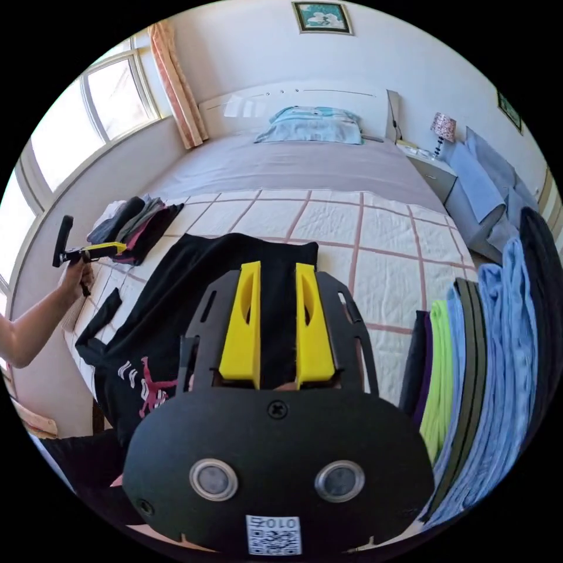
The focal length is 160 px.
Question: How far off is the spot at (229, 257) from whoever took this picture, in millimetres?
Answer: Around 362 millimetres.

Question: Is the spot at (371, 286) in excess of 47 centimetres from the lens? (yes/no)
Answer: no

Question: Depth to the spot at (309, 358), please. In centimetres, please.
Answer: 6.6 centimetres, roughly.

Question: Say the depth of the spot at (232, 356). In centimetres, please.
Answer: Roughly 6.4 centimetres.

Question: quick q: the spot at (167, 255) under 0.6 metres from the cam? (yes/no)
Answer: yes

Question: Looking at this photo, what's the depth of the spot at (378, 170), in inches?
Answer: It's roughly 20.6 inches from the lens.

